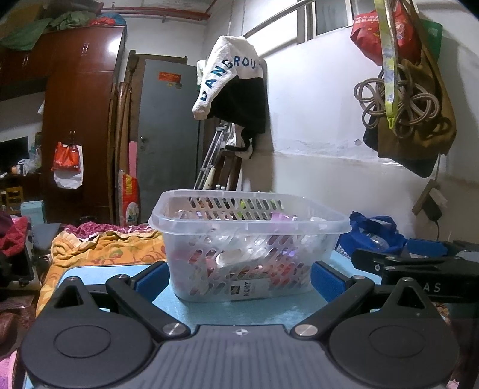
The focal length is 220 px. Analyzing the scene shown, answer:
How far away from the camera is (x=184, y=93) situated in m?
2.38

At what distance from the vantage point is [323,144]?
3.215 feet

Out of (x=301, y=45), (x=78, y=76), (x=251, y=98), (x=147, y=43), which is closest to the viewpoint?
(x=301, y=45)

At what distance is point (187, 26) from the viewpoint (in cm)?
222.6

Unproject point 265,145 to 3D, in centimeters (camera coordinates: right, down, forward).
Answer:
(16.2, -43.8, 140.6)

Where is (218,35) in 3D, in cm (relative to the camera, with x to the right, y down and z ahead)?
(-24.8, -204.1, 196.2)

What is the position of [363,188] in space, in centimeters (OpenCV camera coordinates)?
(50.0, -9.8, 80.2)

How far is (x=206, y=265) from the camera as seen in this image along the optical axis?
0.28 m

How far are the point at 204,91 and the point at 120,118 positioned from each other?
159.1 cm

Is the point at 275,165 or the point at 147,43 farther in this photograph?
the point at 147,43

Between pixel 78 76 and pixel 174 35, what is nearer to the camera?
pixel 78 76

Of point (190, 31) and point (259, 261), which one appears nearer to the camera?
point (259, 261)

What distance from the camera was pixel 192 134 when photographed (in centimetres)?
261.7

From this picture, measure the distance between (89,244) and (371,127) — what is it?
1.23 metres

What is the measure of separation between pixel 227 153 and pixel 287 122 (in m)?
0.67

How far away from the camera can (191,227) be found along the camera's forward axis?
243 millimetres

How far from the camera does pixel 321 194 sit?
1.02 metres

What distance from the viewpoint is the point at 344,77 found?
0.80m

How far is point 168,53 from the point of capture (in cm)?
227.1

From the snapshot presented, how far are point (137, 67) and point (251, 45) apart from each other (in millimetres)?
1750

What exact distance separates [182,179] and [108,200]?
975mm

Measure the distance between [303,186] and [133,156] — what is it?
2.05 meters

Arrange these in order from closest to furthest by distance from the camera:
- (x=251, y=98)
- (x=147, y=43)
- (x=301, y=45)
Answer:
(x=301, y=45) → (x=251, y=98) → (x=147, y=43)
